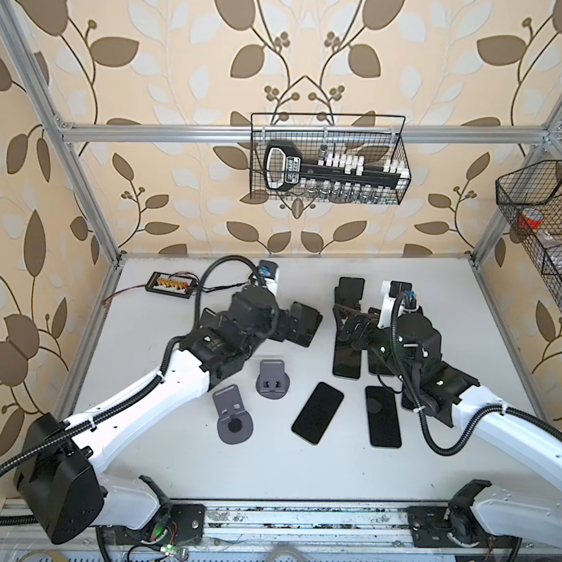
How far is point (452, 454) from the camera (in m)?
0.533
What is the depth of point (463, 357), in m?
0.995
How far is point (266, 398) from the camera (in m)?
0.925
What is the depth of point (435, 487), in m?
0.801
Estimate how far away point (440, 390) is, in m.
0.582
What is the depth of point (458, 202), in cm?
111.1
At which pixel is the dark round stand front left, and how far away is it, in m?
(235, 424), 0.877 m
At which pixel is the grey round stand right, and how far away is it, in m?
(272, 382), 0.900 m
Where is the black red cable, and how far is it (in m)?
(139, 286), 1.144 m
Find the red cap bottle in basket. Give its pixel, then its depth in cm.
(533, 218), 89.6 cm
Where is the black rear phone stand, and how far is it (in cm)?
(348, 293), 104.3 cm
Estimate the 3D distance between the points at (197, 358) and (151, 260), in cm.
77.8
